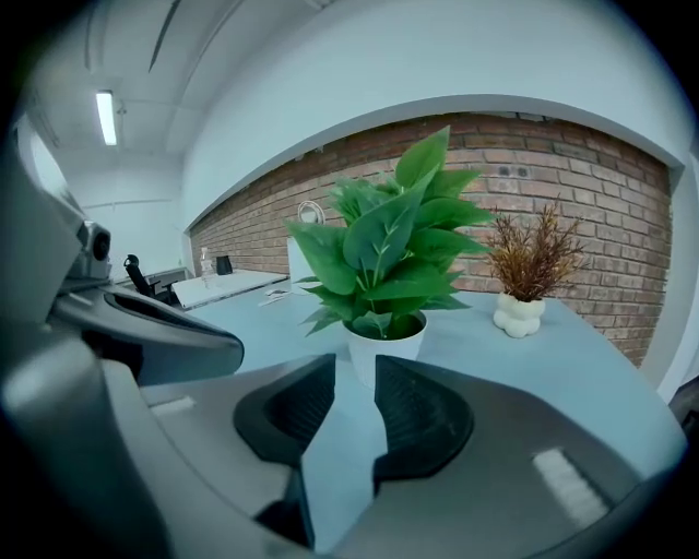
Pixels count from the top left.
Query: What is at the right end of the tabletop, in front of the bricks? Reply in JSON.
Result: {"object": "brown dried-looking plant in a bumpy white vase"}
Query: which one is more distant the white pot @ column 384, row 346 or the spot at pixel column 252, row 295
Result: It's the spot at pixel column 252, row 295.
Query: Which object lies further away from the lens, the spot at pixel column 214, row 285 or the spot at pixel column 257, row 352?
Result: The spot at pixel column 214, row 285, it's more distant.
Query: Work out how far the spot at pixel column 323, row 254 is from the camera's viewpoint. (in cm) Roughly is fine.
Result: About 12 cm.
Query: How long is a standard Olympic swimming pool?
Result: 50 metres
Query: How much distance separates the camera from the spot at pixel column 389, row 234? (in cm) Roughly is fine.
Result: Somewhere near 12 cm.
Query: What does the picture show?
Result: A robot gripper points at a leafy green plant in a white pot on a table, with a brick wall behind it.
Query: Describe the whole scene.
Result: A wide-angle view looks past dark gripper jaws to a pale blue table holding a leafy green plant in a white pot and a brown plant in a bumpy white vase. Behind them is a brick wall set below a white upper wall. On the left are parts of a grey machine, another table with a clear bottle on it, and a lit ceiling lamp.
